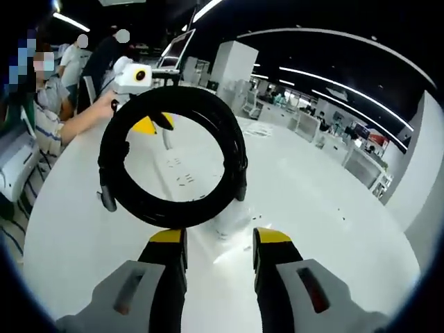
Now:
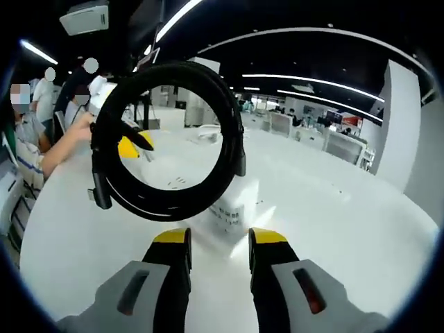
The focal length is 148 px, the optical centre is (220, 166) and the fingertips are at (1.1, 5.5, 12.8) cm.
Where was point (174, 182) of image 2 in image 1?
[183, 179]
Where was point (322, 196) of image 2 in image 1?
[324, 219]
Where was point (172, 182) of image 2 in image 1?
[181, 178]
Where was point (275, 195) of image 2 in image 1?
[278, 207]
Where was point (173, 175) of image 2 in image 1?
[184, 170]
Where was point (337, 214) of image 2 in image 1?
[331, 243]
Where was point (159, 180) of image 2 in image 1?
[169, 171]
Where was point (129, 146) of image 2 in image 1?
[148, 123]
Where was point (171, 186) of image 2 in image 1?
[178, 183]
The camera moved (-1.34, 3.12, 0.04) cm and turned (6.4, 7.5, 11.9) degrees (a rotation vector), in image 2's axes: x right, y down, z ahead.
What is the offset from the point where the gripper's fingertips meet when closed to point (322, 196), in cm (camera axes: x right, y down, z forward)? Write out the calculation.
Match in image 1: (324, 219)
Lens distortion: significant, but it mostly cancels in the depth
With the camera's turn undone = (324, 219) rotated by (-6.4, -7.5, -11.9) degrees = (310, 213)
Shift in y = 213 − 196 = 17 px
Pixels from centre = 213 − 166 = 47 px
Depth = (focal length × move down − pixels from centre × move ahead) ÷ shift = (148 × 3.12 − 47 × 0.04) ÷ 17 = (461.76 − 1.88) ÷ 17 = 459.88 ÷ 17 = 27.1 cm
Right of the camera ≈ 23.1 cm
Down from the camera ≈ 6.9 cm
From the fingertips = (right, down, depth) − fingertips = (23.1, 6.9, 27.1) − (1.1, 5.5, 12.8) = (22.0, 1.4, 14.3) cm
Would the fingertips close on that exact spot? no
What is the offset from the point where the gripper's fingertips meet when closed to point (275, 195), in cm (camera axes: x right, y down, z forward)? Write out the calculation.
Match in image 1: (278, 207)
Lens distortion: too large to triangulate
Depth by eye ≈ 26.5 cm
Right of the camera ≈ 10.5 cm
Down from the camera ≈ 5.5 cm
From the fingertips = (right, down, depth) − fingertips = (10.5, 5.5, 26.5) − (1.1, 5.5, 12.8) = (9.4, 0.0, 13.7) cm
Would the fingertips close on that exact spot? no
